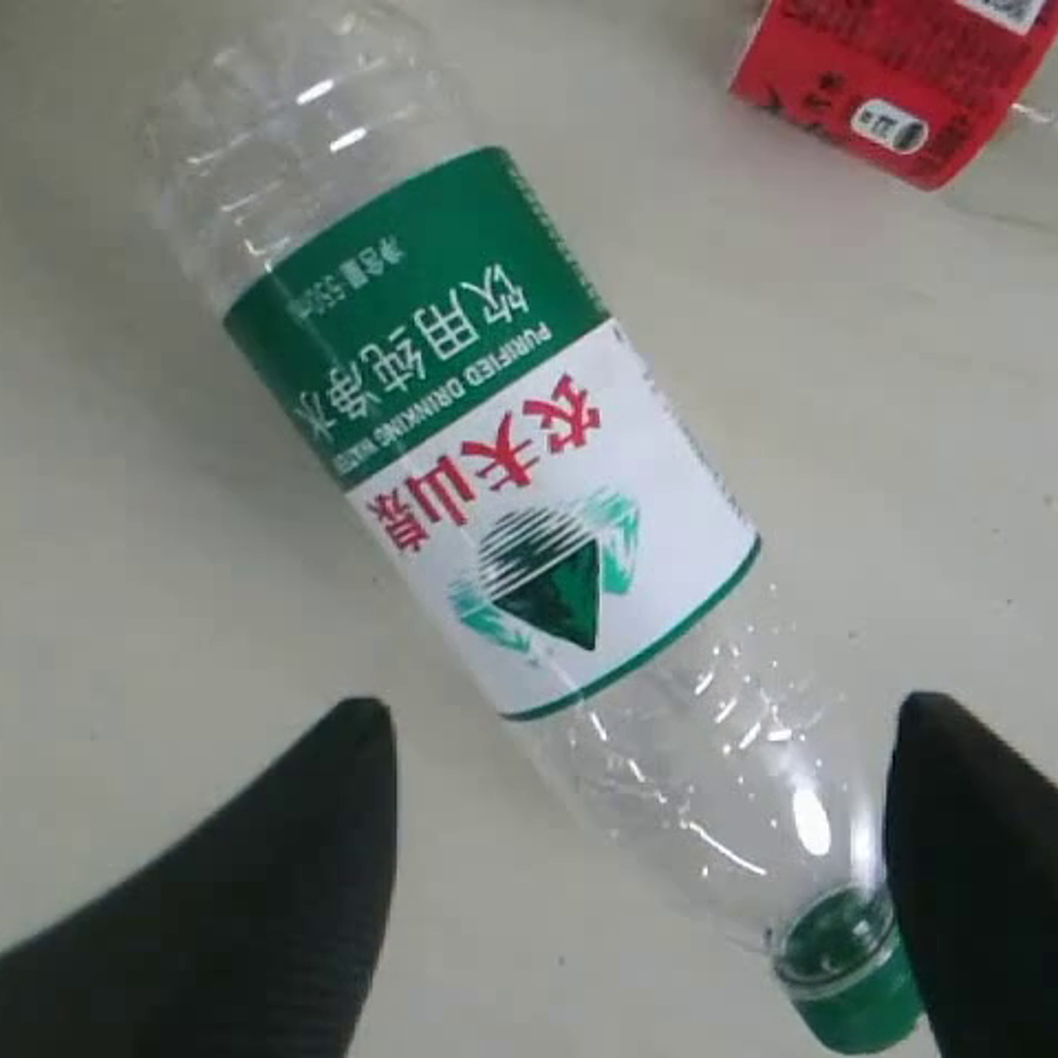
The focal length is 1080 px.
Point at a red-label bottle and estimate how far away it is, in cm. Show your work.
Location: (898, 76)
Opposite edges: (735, 94), (1021, 94)
Size in pixels = 1021 - 735 = 286 px
Physical size ≈ 5.3 cm
Depth = focal length × physical size / size in pixels = 1080 × 5.3 / 286 = 20.0 cm
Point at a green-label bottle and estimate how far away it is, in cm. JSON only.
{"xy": [503, 488], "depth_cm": 18.1}
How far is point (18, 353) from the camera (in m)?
0.233
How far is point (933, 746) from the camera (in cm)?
10.4
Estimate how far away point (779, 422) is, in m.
0.243
